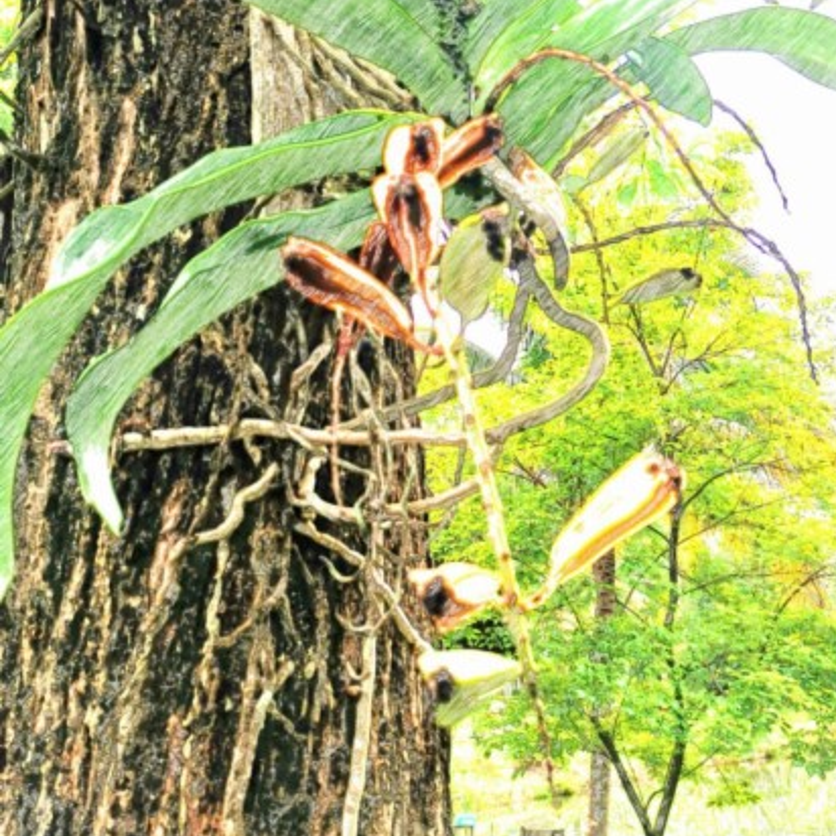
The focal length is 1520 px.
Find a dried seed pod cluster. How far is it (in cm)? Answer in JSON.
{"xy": [396, 228], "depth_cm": 44.2}
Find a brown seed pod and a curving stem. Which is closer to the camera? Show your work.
Brown seed pod: pixel (613, 516), depth: about 45.3 cm
Curving stem: pixel (494, 516), depth: about 39.9 cm
Compare the depths: 39.9 < 45.3
Answer: curving stem
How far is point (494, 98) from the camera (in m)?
0.545
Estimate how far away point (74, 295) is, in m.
0.477
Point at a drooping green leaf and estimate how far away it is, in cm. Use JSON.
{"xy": [195, 313], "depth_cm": 54.5}
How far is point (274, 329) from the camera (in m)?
0.696
